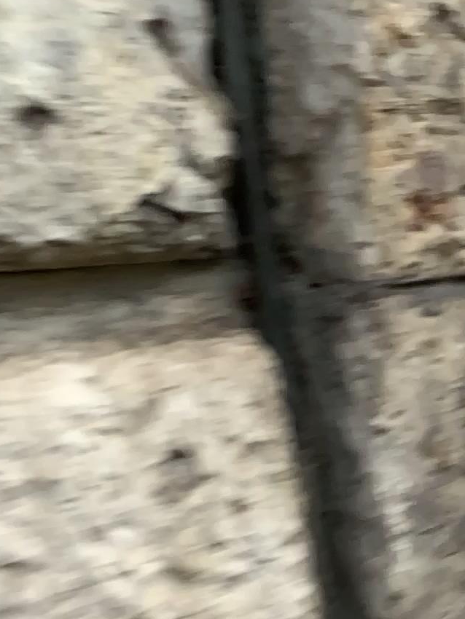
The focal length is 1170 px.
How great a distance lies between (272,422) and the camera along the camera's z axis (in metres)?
0.91

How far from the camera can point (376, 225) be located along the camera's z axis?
0.91 m

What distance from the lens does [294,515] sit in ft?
3.04

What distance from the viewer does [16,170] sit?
2.73 ft

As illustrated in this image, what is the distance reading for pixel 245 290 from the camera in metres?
0.97

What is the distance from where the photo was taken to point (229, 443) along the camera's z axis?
0.89m

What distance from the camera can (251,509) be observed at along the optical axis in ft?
2.93

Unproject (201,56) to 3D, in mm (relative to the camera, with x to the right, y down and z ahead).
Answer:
(-24, -204, 964)

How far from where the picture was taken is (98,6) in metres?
0.89

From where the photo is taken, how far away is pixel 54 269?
91 cm

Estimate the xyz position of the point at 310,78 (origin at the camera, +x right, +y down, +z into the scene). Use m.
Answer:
(0.06, -0.18, 0.90)
